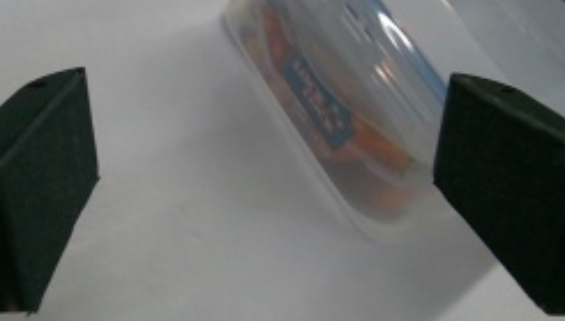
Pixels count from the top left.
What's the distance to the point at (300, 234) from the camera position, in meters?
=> 0.174 m
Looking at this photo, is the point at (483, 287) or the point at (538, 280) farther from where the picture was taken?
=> the point at (483, 287)
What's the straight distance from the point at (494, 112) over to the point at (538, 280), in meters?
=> 0.029 m
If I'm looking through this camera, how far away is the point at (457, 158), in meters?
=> 0.103 m
